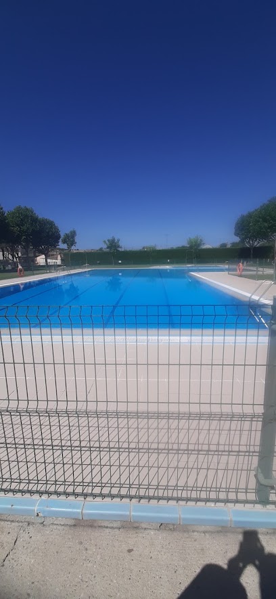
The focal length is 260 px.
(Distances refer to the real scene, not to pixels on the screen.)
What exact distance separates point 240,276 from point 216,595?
17493mm

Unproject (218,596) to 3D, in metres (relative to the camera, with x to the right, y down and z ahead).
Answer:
(0.36, 1.34, 1.18)

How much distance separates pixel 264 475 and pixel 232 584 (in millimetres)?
556

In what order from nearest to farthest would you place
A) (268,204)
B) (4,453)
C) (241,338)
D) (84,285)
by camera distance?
(4,453) < (241,338) < (84,285) < (268,204)

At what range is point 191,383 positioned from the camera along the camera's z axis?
128 inches

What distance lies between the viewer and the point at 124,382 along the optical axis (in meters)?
3.31

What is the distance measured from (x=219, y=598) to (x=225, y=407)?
1.74 meters

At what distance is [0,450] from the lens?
7.30ft

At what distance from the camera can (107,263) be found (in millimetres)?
38938

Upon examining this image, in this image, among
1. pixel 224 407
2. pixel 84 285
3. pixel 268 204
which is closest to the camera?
pixel 224 407

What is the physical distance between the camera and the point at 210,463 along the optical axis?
199 centimetres

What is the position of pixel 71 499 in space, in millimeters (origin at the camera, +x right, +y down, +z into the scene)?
(-415, 1248, 1639)

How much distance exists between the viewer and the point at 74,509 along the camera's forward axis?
1566mm

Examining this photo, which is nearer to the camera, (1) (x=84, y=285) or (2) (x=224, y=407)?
(2) (x=224, y=407)

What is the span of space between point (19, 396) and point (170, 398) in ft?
5.65

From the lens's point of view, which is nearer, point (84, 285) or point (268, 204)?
point (84, 285)

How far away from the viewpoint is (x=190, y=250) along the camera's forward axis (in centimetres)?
3706

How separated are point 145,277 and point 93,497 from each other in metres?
21.0

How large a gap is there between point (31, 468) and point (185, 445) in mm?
1216

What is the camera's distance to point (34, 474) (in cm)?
194

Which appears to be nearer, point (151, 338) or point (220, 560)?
point (220, 560)

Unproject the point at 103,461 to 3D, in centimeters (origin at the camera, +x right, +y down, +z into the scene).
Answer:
(-26, 125, 203)

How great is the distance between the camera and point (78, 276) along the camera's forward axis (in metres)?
23.8
